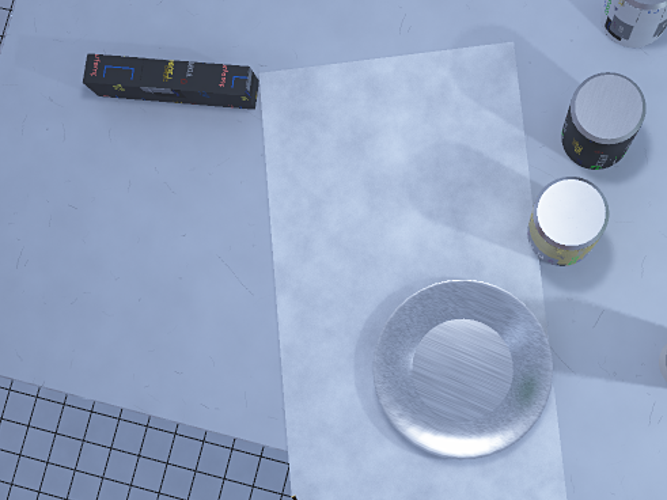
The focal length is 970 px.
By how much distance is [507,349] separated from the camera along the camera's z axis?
1.03m

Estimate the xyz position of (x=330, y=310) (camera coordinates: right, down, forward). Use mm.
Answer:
(-3, 67, 1069)

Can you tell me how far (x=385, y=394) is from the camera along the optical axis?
1.03m

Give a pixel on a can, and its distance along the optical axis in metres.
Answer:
(567,220), 0.939 metres

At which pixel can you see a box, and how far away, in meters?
[171,80], 1.090 meters

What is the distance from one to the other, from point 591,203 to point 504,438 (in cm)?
26.3

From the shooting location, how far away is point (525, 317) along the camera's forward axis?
102.2 centimetres

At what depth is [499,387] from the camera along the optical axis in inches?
40.34

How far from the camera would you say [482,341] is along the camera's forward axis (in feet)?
3.40

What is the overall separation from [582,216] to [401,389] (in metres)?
0.27

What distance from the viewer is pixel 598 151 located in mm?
980

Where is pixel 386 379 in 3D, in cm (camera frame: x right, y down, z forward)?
(5.7, 13.9, 103.4)

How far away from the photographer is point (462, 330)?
3.414 feet

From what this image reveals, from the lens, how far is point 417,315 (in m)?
1.04

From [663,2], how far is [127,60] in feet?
1.90
